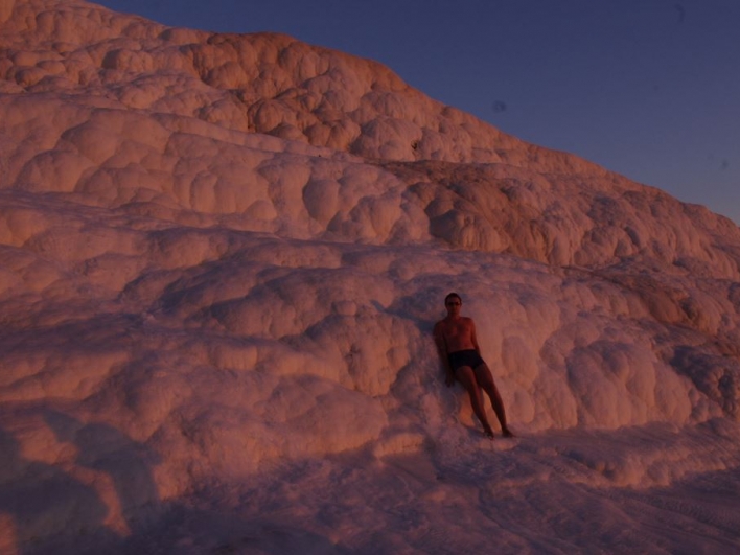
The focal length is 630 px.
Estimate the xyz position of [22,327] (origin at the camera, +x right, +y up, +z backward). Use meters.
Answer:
(-2.63, -0.38, -4.79)

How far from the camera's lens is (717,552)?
4056 millimetres

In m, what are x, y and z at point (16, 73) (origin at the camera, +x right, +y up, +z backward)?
(-6.31, 3.64, -11.30)

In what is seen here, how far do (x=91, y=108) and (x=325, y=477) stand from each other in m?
6.25

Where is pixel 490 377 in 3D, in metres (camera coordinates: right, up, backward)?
(1.12, -0.93, -5.81)

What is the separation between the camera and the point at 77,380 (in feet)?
14.3

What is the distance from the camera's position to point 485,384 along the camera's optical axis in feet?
19.0

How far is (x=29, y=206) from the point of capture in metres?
6.02

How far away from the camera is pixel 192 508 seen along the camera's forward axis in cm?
378

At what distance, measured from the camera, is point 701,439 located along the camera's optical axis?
22.6ft

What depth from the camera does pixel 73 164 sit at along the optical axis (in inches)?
292

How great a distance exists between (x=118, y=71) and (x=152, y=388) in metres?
10.2

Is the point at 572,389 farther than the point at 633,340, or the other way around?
the point at 633,340

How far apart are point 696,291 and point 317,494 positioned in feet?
29.2

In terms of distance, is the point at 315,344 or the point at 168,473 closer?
the point at 168,473

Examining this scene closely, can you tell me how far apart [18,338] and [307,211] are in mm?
5204

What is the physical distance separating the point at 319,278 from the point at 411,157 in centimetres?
965

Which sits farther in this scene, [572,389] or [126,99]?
[126,99]

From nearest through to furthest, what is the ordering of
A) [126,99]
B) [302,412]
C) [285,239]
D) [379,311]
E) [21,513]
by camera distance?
[21,513]
[302,412]
[379,311]
[285,239]
[126,99]

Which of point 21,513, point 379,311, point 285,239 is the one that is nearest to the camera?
point 21,513

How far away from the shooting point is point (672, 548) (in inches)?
159

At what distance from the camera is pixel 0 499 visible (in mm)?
3465

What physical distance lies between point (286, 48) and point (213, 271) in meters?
11.4
